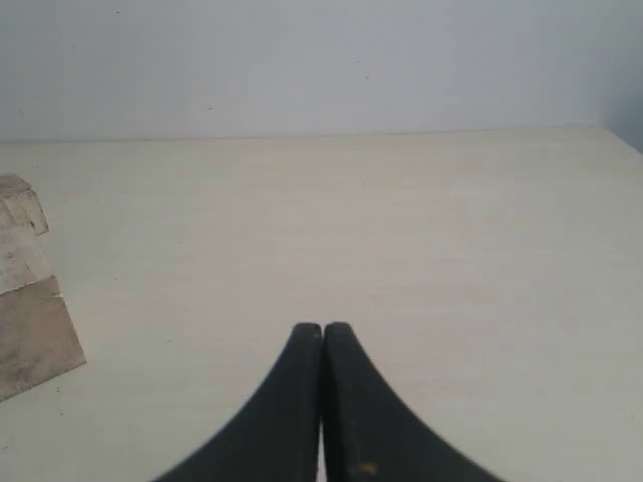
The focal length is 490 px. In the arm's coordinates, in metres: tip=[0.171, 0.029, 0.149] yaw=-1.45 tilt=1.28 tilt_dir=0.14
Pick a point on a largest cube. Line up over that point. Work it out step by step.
Largest cube: pixel (25, 302)
Spot straight below the gripper: below the image
Gap right in the image ≈ -0.180 m
Gap up in the image ≈ 0.135 m
Image right, in the arm's axes = (cos(yaw), sin(yaw)) = (cos(-1.45), sin(-1.45)) = (0.121, -0.993)
Image up, in the arm's axes = (-sin(yaw), cos(yaw)) = (0.993, 0.121)
Move = gap right × image right + gap up × image up = -0.180 × (0.121, -0.993) + 0.135 × (0.993, 0.121) = (0.112, 0.195) m
Goal = tip + move = (0.171, 0.029) + (0.112, 0.195) = (0.283, 0.224) m
Length of the move = √(0.112² + 0.195²) = 0.225 m
Lined up already (within 0.02 m)? 0.225 ≥ 0.02, so no
